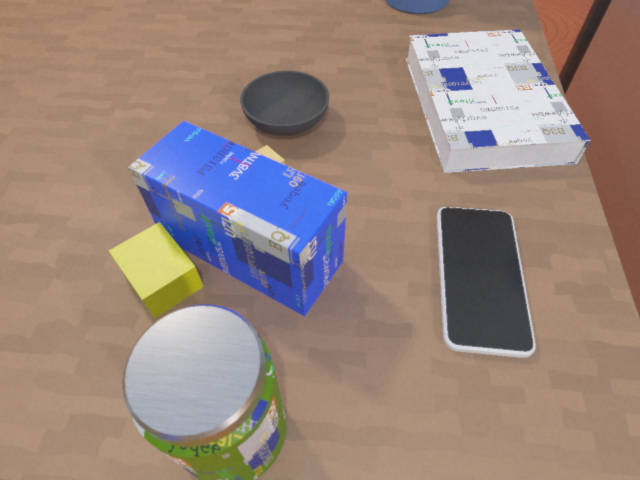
Depth ordering question: the block at pixel (157, 269) in front of the jar at pixel (206, 393) relative to the camera? Yes or no? Answer: no
Could you estimate how far the box at pixel (245, 213) is from the camera, in cm? Answer: 31.8 centimeters
Work out how far the phone at pixel (482, 284) is from the camera's viewpoint. Give it in cm. Answer: 37.7 centimeters
